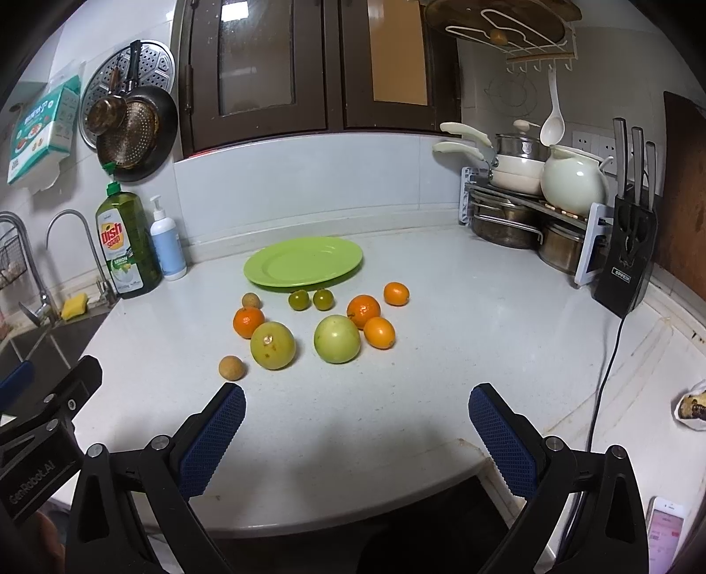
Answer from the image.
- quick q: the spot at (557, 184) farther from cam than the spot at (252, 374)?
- Yes
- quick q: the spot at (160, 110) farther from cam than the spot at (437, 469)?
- Yes
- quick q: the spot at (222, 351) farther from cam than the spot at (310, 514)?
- Yes
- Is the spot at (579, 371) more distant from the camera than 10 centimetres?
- Yes
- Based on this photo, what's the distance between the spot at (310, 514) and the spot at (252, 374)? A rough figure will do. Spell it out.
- Sixteen centimetres
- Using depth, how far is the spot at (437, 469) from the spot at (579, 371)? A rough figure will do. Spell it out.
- Twenty-two centimetres
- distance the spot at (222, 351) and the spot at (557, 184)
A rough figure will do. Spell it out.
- Sixty-three centimetres
